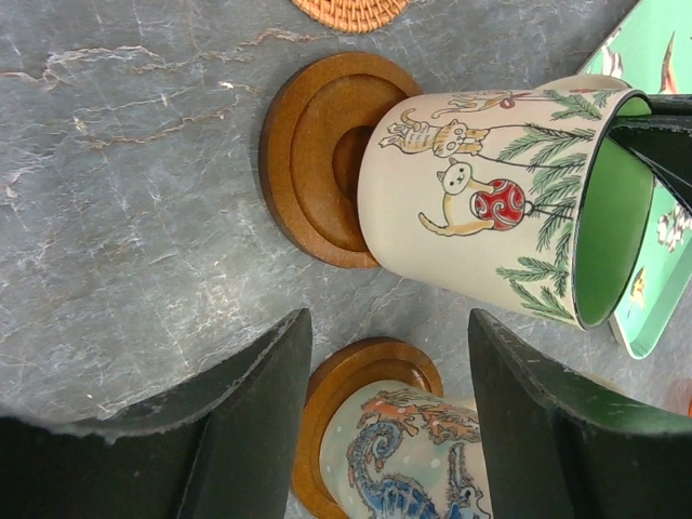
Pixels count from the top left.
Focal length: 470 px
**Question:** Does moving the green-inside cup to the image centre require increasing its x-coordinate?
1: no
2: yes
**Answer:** 1

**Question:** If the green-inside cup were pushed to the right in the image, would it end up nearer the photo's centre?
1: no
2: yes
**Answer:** 1

